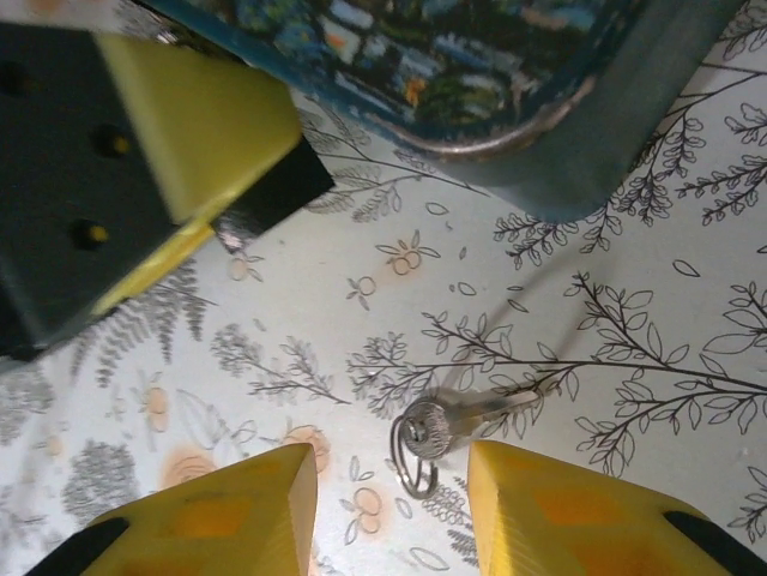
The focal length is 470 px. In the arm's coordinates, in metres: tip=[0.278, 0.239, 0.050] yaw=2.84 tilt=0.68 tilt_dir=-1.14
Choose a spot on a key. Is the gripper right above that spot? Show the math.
Key: at (435, 423)
Spot straight below the gripper: (456, 425)
Gap right in the picture: about -0.006 m
Gap up in the picture: about 0.000 m
Picture right, in the arm's axes = (cos(yaw), sin(yaw)) = (cos(2.84), sin(2.84)) = (-0.955, 0.297)
Picture up, in the arm's axes = (-sin(yaw), cos(yaw)) = (-0.297, -0.955)
Move = gap right * picture right + gap up * picture up = -0.006 * (-0.955, 0.297) + 0.000 * (-0.297, -0.955) = (0.006, -0.002) m
Goal = tip + move = (0.278, 0.239) + (0.006, -0.002) = (0.284, 0.237) m
Length of the move = sqrt(0.006^2 + (-0.002)^2) = 0.006 m
Lined up (within 0.02 m)? 0.006 < 0.02, so yes
